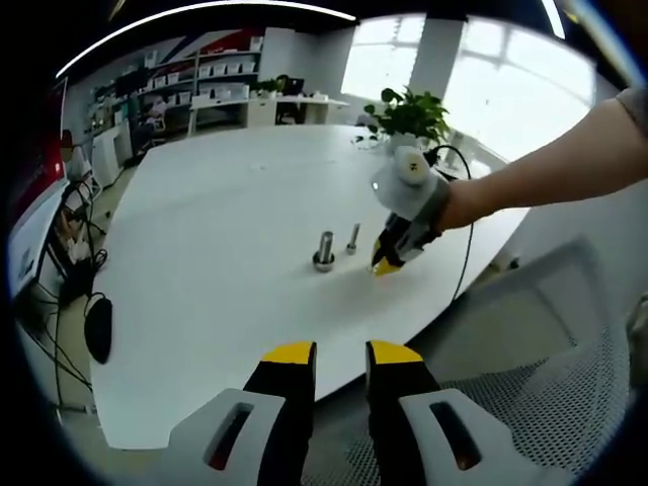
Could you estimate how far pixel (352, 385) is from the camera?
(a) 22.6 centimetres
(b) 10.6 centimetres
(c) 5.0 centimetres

(a) 22.6 centimetres

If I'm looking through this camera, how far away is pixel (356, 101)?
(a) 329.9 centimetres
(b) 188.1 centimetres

(a) 329.9 centimetres

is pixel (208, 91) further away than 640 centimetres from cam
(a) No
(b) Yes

(a) No

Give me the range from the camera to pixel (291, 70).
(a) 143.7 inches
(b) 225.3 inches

(a) 143.7 inches

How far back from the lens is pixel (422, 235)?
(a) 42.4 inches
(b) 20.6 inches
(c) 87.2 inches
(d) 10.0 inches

(d) 10.0 inches

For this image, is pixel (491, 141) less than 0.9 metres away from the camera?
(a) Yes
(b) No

(b) No

